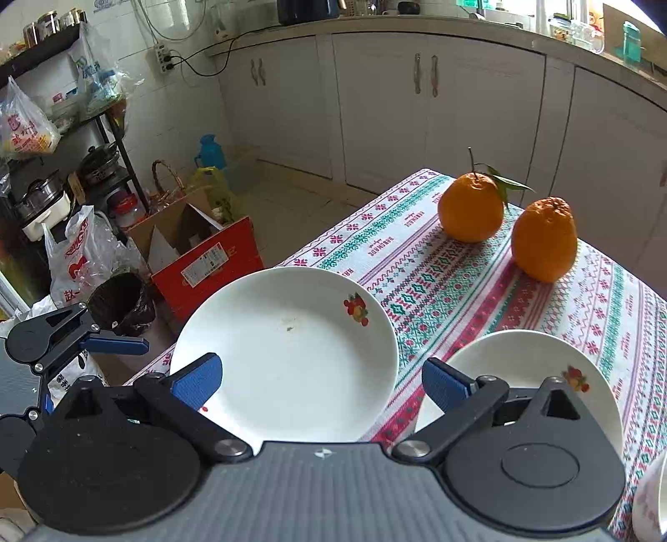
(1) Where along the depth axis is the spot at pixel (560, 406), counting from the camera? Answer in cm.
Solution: ~6.9 cm.
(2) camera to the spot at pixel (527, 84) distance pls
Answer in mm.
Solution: ~583 mm.
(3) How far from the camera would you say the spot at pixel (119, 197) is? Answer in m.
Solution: ~1.196 m.
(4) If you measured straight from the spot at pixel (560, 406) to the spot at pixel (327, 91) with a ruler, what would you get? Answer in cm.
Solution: ~129.2 cm.
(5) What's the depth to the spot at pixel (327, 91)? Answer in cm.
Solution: ~106.9 cm.
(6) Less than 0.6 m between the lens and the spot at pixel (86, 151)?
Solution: No.
